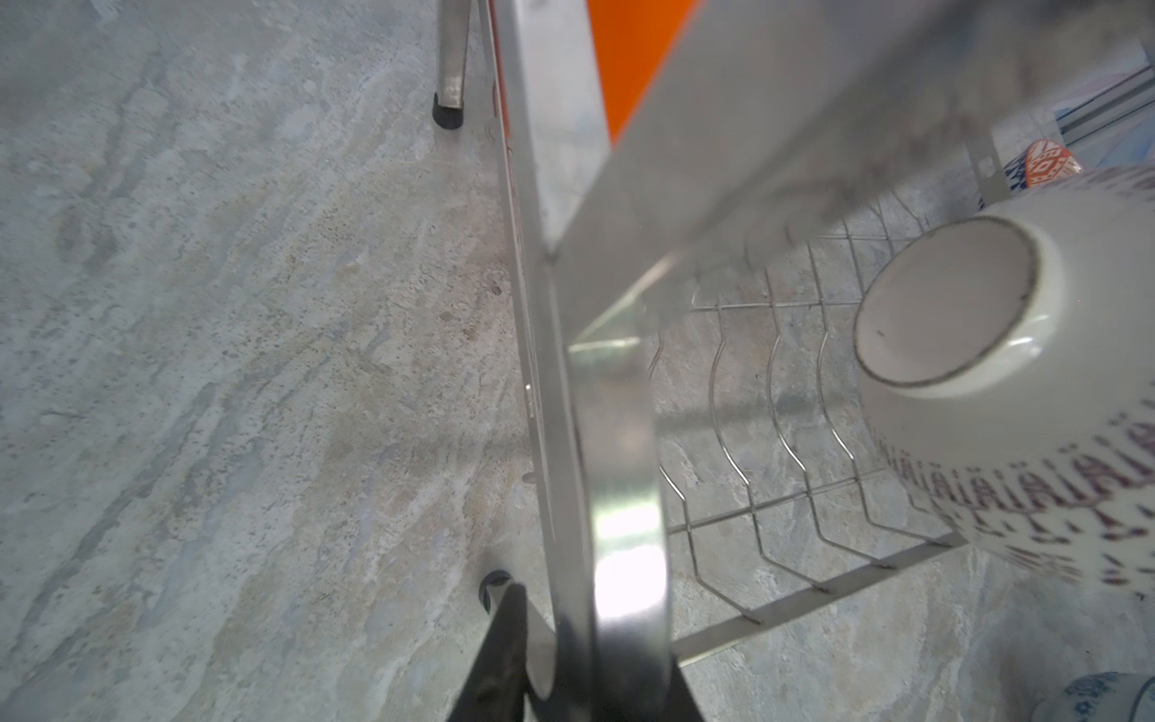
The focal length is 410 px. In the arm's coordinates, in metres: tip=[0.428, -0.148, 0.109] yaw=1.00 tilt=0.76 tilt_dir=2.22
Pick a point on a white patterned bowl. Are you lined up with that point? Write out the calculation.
White patterned bowl: at (1004, 327)
Spot straight below the gripper: (565, 604)
Offset right in the picture ≈ 0.097 m
Offset up in the picture ≈ 0.059 m
Picture right, in the arm's axes = (cos(yaw), sin(yaw)) = (cos(1.00), sin(1.00)) = (0.540, 0.841)
Picture up, in the arm's axes = (-sin(yaw), cos(yaw)) = (-0.841, 0.540)
Move = offset right × picture right + offset up × picture up = 0.097 × (0.540, 0.841) + 0.059 × (-0.841, 0.540) = (0.003, 0.113) m
Target = tip + move = (0.428, -0.148) + (0.003, 0.113) = (0.431, -0.035) m
Distance to move = √(0.003² + 0.113²) = 0.113 m
Lined up (within 0.02 m)? 0.113 ≥ 0.02, so no
